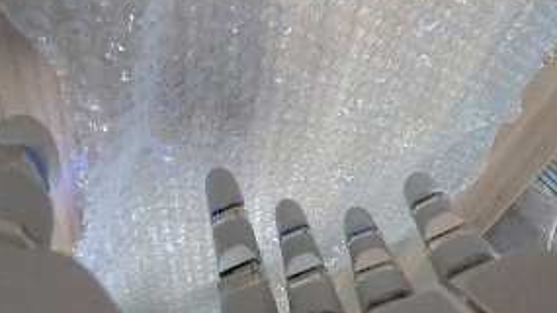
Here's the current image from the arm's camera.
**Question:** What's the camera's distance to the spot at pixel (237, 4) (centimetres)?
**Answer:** 21 cm

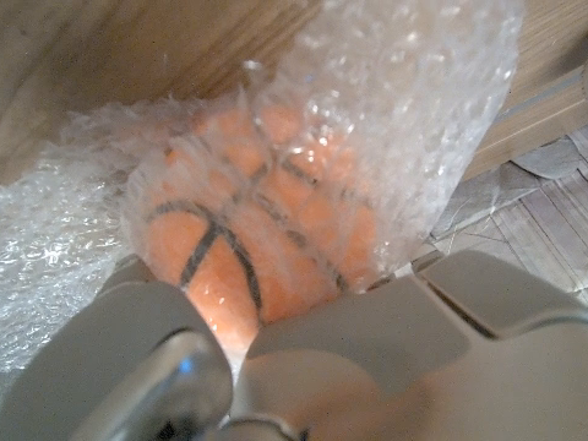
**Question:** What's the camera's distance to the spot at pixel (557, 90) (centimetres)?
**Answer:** 25 cm

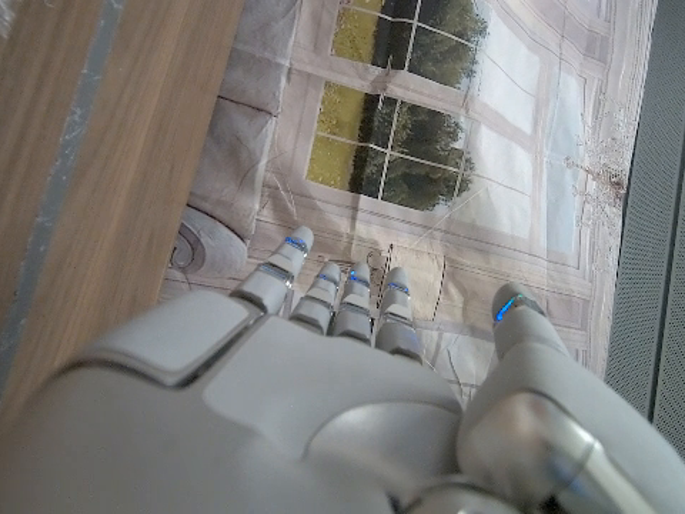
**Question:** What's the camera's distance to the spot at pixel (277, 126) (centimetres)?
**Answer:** 51 cm

